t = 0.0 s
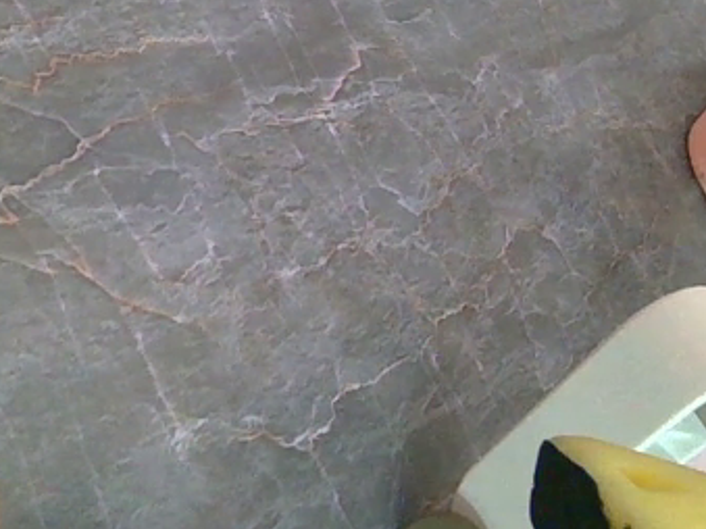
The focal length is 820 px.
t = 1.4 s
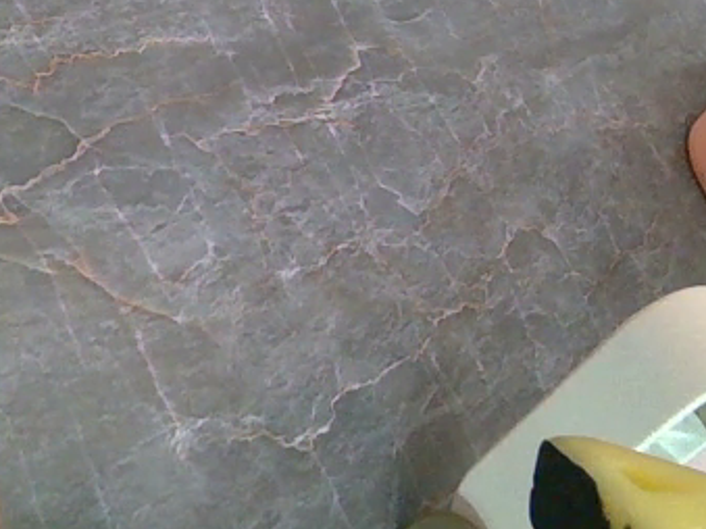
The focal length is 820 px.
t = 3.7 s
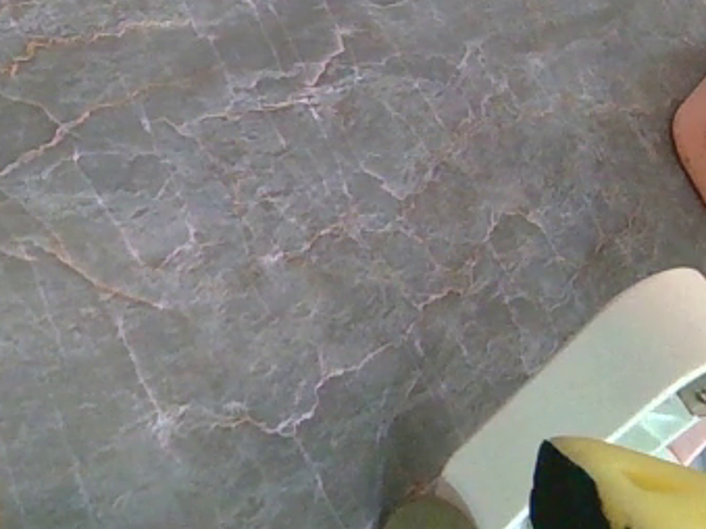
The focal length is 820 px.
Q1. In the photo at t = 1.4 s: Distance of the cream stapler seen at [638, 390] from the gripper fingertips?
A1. 61 millimetres

